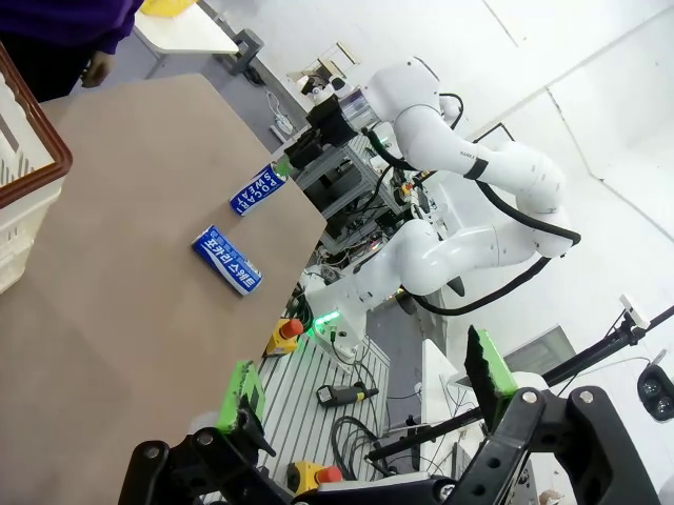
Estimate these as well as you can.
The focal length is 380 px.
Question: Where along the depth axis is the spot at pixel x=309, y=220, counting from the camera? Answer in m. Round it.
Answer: It's roughly 1.05 m from the lens.

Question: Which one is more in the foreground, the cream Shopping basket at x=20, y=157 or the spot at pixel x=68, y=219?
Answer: The cream Shopping basket at x=20, y=157.

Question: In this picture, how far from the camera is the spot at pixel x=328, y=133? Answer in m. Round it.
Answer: It's 0.68 m away.

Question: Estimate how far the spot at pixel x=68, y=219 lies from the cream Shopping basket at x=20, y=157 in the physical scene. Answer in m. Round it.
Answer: Roughly 0.20 m in a straight line.

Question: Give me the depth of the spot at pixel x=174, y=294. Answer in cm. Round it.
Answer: The camera is 55 cm from the spot at pixel x=174, y=294.

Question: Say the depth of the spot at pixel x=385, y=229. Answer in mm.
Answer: About 2936 mm.

